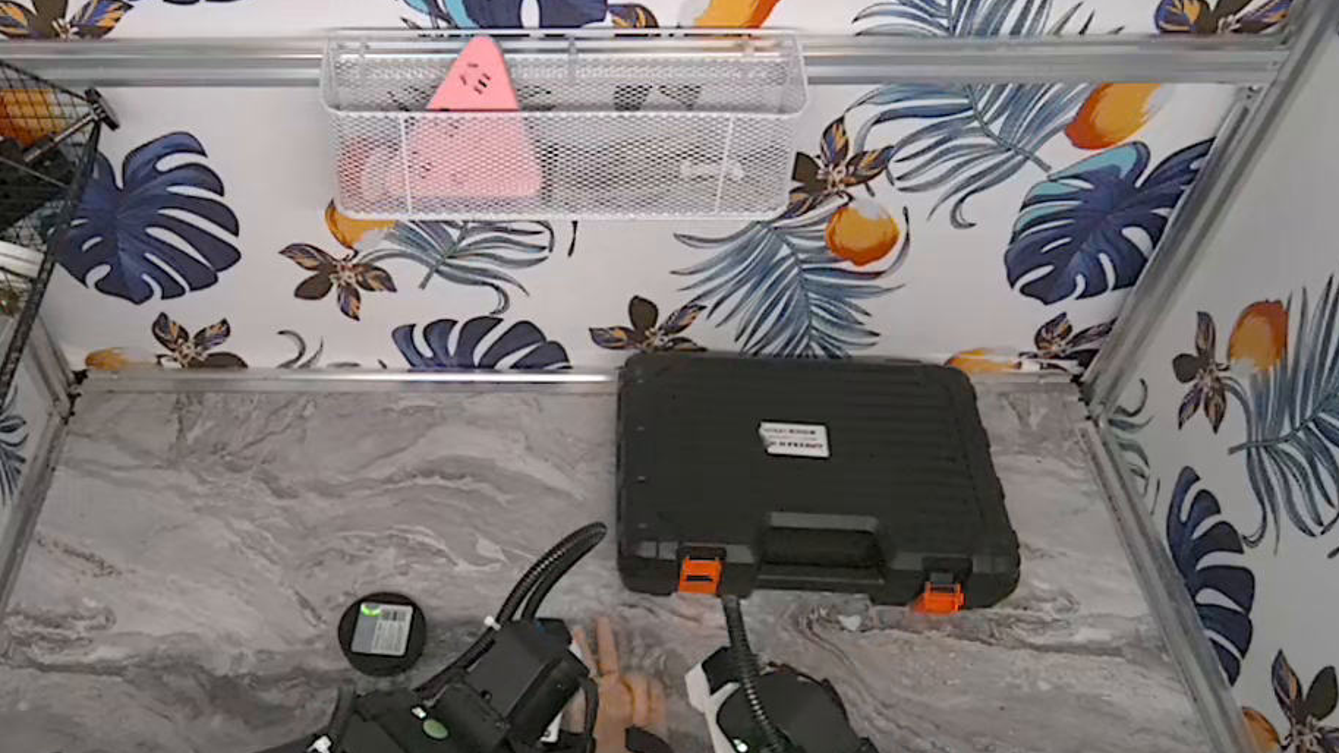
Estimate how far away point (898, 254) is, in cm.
115.0
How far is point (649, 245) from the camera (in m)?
1.14
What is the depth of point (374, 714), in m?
0.63
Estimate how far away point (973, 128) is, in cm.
103.0
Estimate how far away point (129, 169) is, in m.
1.07
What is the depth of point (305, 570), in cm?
108.3
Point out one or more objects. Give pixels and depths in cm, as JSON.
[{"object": "black plastic tool case", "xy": [848, 478], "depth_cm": 106.5}, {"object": "pink triangular object", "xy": [475, 123], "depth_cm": 94.1}]
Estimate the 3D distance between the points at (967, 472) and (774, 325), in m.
0.28
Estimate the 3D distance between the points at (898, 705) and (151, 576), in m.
0.72
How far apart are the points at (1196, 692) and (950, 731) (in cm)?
25.2
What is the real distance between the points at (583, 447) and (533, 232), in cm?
23.3
